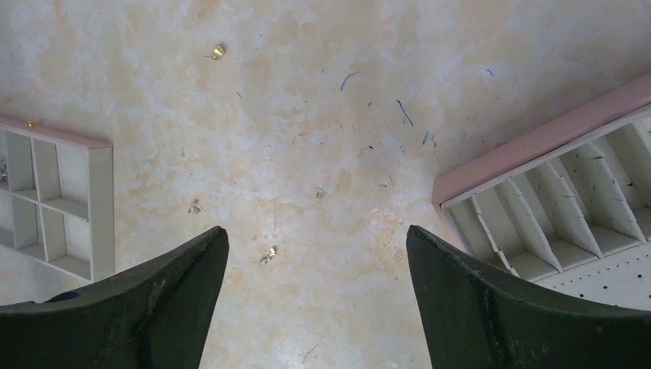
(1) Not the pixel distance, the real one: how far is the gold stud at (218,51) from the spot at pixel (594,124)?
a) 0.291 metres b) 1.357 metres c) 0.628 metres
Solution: a
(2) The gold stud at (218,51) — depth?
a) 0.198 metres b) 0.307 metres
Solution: b
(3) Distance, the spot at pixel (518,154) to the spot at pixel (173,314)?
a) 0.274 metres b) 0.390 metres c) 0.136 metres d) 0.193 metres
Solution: d
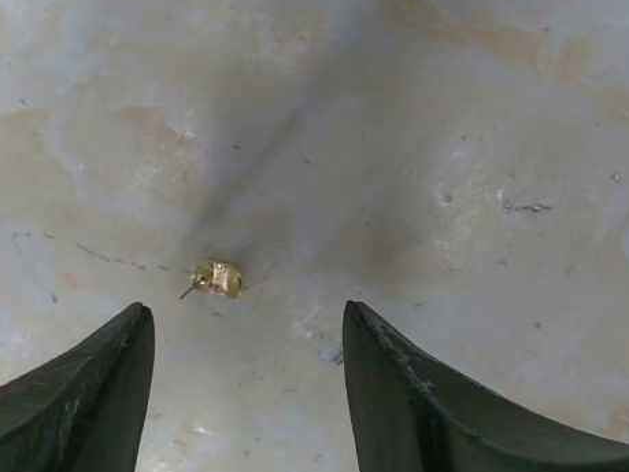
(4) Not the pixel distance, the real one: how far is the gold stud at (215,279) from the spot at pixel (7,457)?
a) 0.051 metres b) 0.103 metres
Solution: b
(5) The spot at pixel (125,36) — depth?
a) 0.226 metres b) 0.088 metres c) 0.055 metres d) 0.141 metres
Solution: d
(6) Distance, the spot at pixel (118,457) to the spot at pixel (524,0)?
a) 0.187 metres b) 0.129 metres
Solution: b
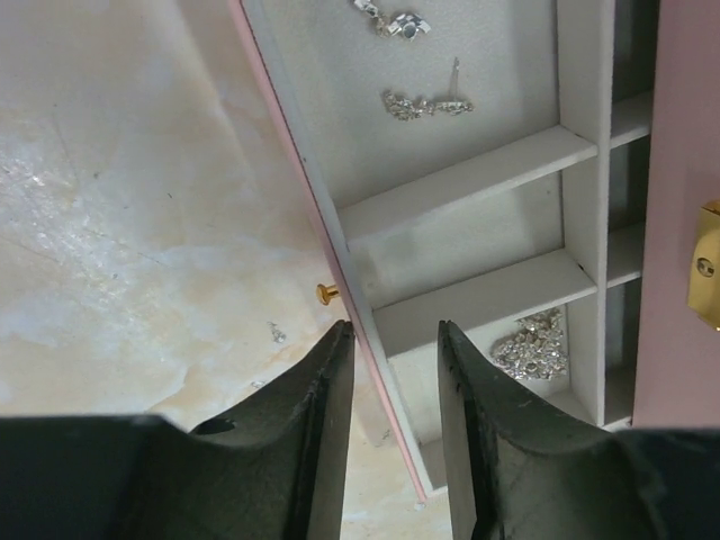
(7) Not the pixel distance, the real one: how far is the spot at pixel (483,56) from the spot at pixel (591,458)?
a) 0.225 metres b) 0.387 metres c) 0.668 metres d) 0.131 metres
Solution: d
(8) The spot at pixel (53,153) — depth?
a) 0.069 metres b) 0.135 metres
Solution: b
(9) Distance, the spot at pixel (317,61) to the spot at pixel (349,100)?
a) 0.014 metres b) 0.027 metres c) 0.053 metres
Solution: a
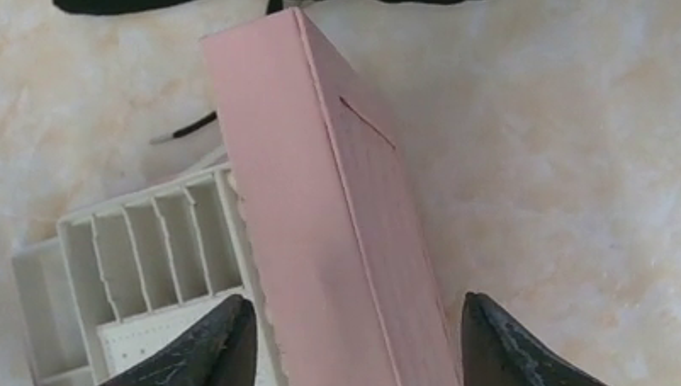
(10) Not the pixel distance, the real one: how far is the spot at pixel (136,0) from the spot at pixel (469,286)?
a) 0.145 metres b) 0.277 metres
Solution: b
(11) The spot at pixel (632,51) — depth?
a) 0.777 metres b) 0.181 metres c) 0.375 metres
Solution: c
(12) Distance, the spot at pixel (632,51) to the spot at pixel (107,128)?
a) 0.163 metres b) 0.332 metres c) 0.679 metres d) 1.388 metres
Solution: b
